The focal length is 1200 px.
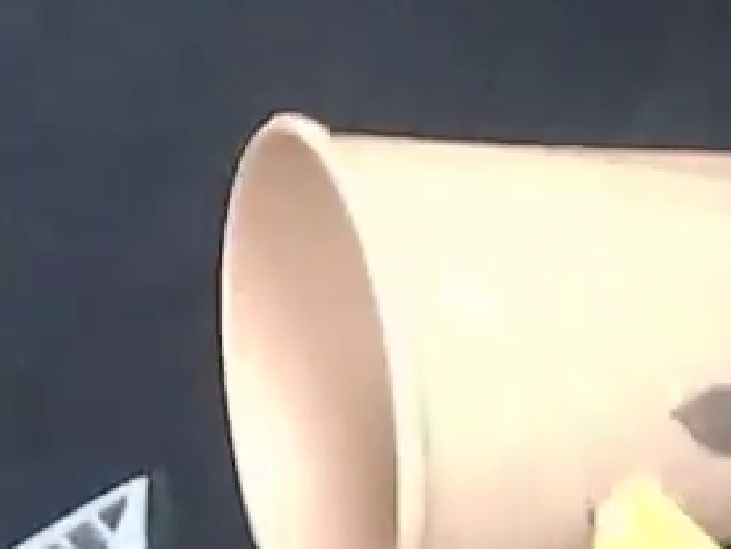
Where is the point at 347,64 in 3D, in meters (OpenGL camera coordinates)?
(-0.003, 0.036, -0.211)

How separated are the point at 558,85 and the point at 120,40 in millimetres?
77

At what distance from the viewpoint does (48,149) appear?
0.196 m

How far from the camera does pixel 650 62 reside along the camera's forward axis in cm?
22.3

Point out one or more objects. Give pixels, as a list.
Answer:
- tan paper cup [589, 389]

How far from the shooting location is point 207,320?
19.7 centimetres

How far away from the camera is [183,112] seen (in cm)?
20.3

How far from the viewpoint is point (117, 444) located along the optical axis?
19.0 cm

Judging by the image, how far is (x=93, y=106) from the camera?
200 millimetres

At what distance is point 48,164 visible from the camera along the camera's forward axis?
0.643 feet

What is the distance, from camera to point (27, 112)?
0.197 m

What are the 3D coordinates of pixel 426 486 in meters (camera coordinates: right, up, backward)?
(0.007, -0.023, -0.131)
